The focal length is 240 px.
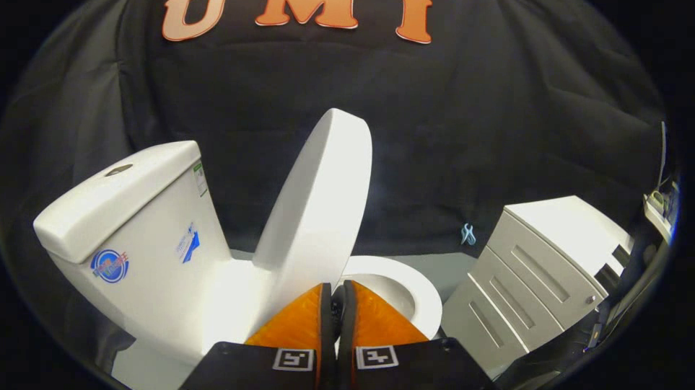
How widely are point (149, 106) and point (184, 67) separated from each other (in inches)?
11.04

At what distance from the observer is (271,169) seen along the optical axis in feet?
3.31

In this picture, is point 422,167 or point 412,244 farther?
point 412,244

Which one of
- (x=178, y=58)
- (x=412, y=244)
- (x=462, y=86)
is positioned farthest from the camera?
(x=412, y=244)

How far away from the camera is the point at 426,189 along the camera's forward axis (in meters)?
1.20

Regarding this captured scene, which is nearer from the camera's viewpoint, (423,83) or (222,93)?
(222,93)

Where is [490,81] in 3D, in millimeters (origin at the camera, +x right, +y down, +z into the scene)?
(746, -664, 914)

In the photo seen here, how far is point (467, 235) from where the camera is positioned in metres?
1.47

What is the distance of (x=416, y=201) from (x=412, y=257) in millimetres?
378

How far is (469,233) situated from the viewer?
1459 mm

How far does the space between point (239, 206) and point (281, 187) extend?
0.25m

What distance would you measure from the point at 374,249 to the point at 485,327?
91.0 cm

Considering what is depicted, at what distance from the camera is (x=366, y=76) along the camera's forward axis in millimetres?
851

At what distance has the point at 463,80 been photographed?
2.977ft

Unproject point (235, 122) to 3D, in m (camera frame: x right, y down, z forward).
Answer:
(-0.467, -0.347, 0.870)

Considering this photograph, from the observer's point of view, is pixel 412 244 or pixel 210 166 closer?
pixel 210 166

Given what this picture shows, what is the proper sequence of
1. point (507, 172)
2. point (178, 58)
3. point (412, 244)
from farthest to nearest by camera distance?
point (412, 244) > point (507, 172) > point (178, 58)

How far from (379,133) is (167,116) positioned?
3.242 feet

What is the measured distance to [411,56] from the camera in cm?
82.6

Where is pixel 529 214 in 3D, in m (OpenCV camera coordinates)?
(0.470, 0.059, 0.475)

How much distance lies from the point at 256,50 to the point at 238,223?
0.97m

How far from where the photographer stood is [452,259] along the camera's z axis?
1262 millimetres

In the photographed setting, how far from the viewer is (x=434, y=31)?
0.76 metres
